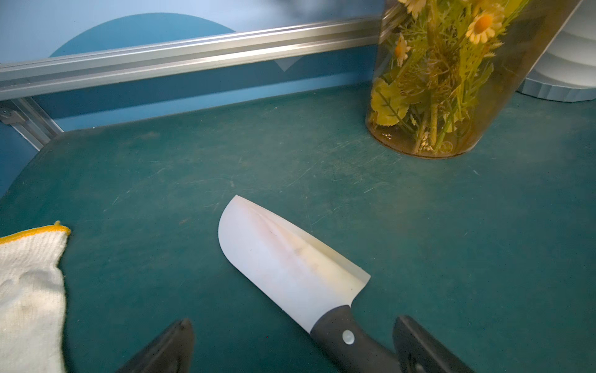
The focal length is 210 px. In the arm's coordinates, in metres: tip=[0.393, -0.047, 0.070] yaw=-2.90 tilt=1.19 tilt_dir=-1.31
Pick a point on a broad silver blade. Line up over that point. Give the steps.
Broad silver blade: at (299, 271)
Spot straight below the gripper: (299, 342)
Error right in the image ≈ 0.001 m
Error up in the image ≈ 0.042 m
Image right, in the arm's axes = (cos(yaw), sin(yaw)) = (cos(-2.90), sin(-2.90)) = (-0.971, -0.239)
Image up, in the arm's axes = (-sin(yaw), cos(yaw)) = (0.239, -0.971)
Move = error right × image right + error up × image up = 0.001 × (-0.971, -0.239) + 0.042 × (0.239, -0.971) = (0.009, -0.041) m
New position = tip + move = (0.393, -0.047) + (0.009, -0.041) = (0.402, -0.088) m
Length of the move = √(0.009² + (-0.041)²) = 0.042 m
Lined up already (within 0.02 m)? 0.042 ≥ 0.02, so no
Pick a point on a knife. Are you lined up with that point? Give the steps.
Knife: at (313, 283)
Spot straight below the gripper: (299, 342)
Error right in the image ≈ 0.011 m
Error up in the image ≈ 0.033 m
Image right, in the arm's axes = (cos(yaw), sin(yaw)) = (cos(-2.90), sin(-2.90)) = (-0.971, -0.239)
Image up, in the arm's axes = (-sin(yaw), cos(yaw)) = (0.239, -0.971)
Move = error right × image right + error up × image up = 0.011 × (-0.971, -0.239) + 0.033 × (0.239, -0.971) = (-0.003, -0.035) m
New position = tip + move = (0.393, -0.047) + (-0.003, -0.035) = (0.390, -0.082) m
Length of the move = √((-0.003)² + (-0.035)²) = 0.035 m
Lined up (within 0.02 m)? 0.035 ≥ 0.02, so no
